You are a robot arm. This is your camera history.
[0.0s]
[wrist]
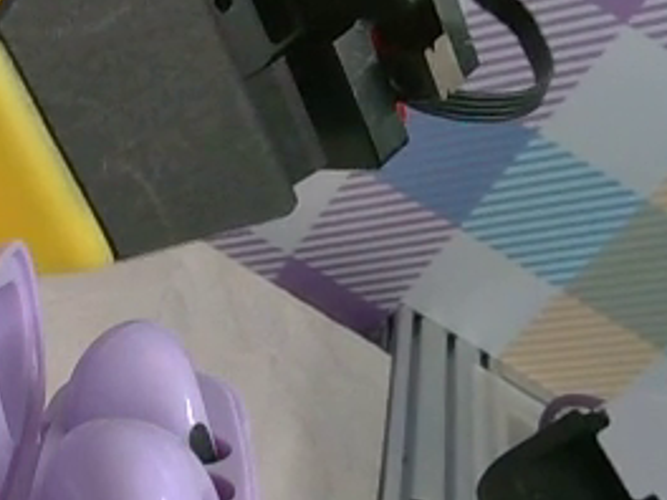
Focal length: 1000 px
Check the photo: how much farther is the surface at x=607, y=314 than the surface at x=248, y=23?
approximately 24.4 inches

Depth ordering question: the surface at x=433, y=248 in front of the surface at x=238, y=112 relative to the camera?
nope

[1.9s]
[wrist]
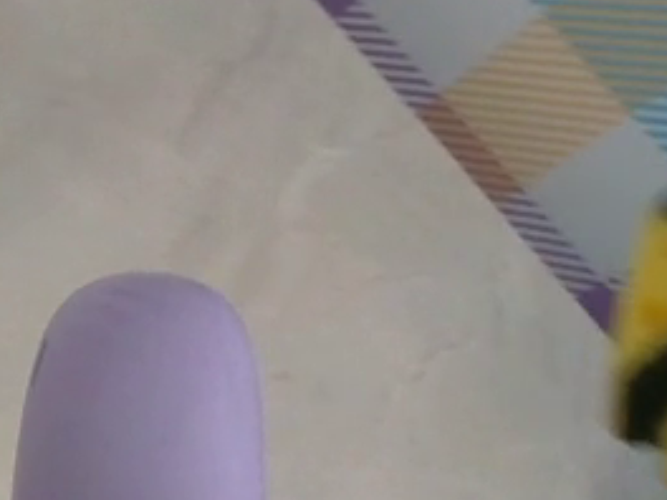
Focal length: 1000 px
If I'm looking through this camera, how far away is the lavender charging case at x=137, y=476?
approximately 2.7 inches

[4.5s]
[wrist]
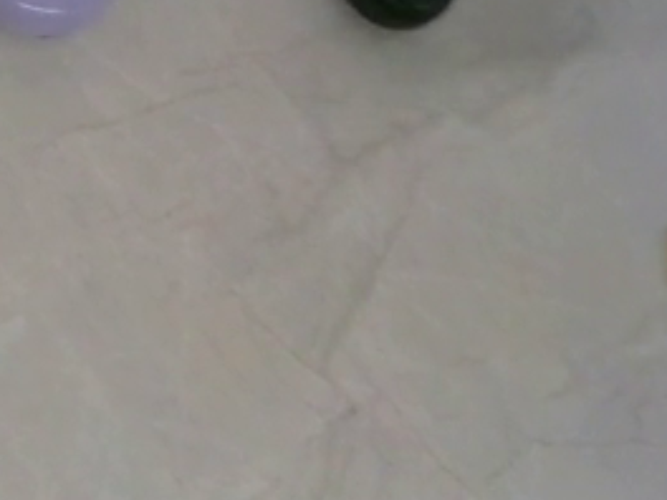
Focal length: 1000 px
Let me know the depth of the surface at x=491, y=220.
approximately 14.8 inches

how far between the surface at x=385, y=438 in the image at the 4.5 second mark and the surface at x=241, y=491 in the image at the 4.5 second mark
approximately 2.3 inches

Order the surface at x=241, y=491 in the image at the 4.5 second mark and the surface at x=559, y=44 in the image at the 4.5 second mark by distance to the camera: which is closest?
the surface at x=241, y=491 in the image at the 4.5 second mark

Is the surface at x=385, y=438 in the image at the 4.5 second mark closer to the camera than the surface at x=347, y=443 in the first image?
yep

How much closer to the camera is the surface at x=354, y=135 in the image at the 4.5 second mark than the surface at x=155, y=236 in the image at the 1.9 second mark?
3.9 inches

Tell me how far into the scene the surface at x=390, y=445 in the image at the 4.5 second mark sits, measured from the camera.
approximately 13.1 inches

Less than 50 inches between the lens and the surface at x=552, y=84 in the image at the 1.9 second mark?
yep

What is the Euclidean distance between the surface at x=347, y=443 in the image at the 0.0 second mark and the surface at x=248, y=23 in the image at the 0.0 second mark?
approximately 18.9 inches

